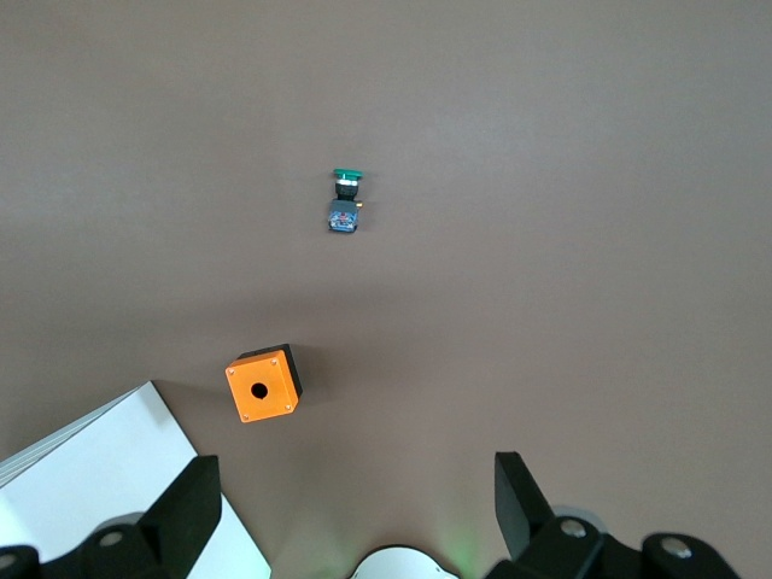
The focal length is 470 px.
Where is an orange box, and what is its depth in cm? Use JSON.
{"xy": [263, 380], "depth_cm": 60.1}
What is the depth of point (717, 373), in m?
0.649
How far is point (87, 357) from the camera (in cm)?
66.8
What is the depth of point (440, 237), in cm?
62.5
